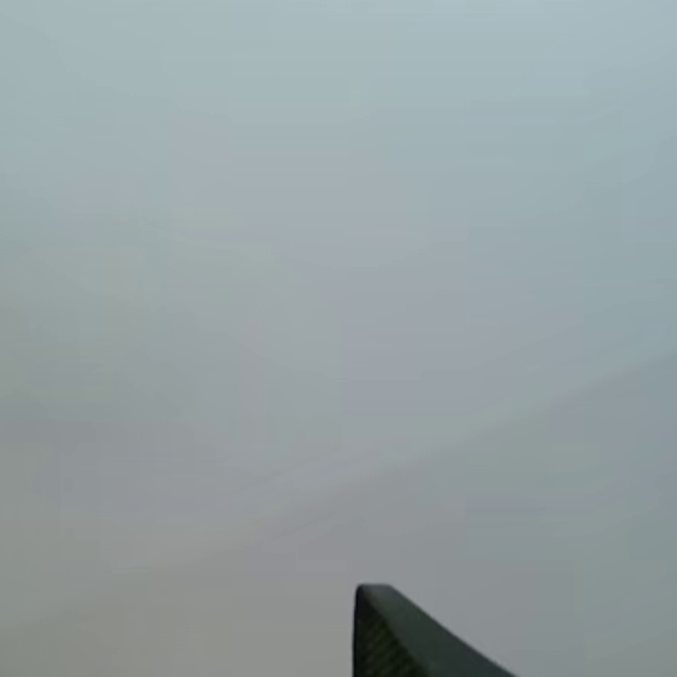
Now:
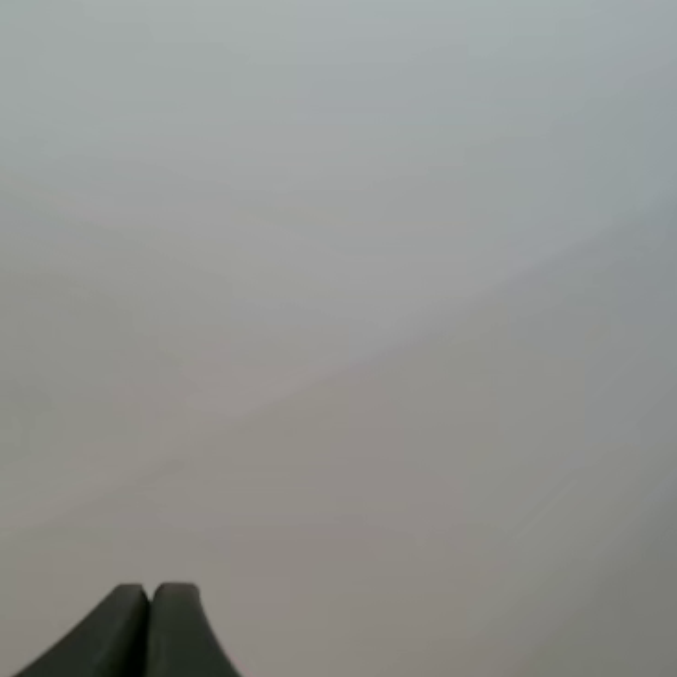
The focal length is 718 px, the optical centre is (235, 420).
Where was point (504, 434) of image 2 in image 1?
[632, 527]
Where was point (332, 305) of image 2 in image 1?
[453, 379]
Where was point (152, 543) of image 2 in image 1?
[237, 614]
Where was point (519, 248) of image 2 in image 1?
[665, 328]
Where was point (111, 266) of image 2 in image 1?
[222, 326]
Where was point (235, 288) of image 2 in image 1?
[349, 356]
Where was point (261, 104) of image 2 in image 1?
[394, 167]
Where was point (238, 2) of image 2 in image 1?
[379, 63]
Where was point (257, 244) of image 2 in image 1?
[377, 311]
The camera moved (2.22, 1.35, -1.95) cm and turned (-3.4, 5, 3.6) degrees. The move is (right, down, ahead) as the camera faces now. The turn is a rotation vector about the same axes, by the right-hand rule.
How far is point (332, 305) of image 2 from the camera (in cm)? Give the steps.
Match in image 1: (453, 379)
Lens distortion: small
With the camera's turn undone = (453, 379) rotated by (3.4, -5, -3.6) degrees = (383, 326)
Disparity in x = 383 - 332 = 51 px
Pixels from centre = 383 - 235 = 148 px
Depth = (focal length * move right - pixels from centre * move ahead) / disparity = (718 * 2.22 - 148 * (-1.95)) / 51 = (1593.96 - (-288.6)) / 51 = 1882.56 / 51 = 36.9 cm
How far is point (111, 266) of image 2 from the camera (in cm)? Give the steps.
Match in image 1: (222, 326)
Lens distortion: small
With the camera's turn undone = (222, 326) rotated by (3.4, -5, -3.6) degrees = (151, 285)
Disparity in x = 151 - 111 = 40 px
Pixels from centre = 151 - 235 = -84 px
Depth = (focal length * move right - pixels from centre * move ahead) / disparity = (718 * 2.22 - (-84) * (-1.95)) / 40 = (1593.96 - 163.8) / 40 = 1430.16 / 40 = 35.8 cm
